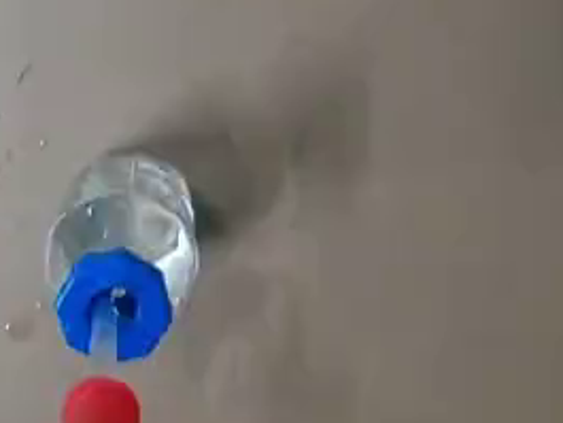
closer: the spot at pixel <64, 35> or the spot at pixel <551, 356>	the spot at pixel <64, 35>
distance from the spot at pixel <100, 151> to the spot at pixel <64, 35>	2.0 inches
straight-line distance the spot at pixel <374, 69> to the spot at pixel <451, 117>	1.5 inches
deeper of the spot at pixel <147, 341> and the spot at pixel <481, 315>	the spot at pixel <481, 315>
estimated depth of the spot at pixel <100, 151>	13.2 inches
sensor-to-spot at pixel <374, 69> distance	13.5 inches
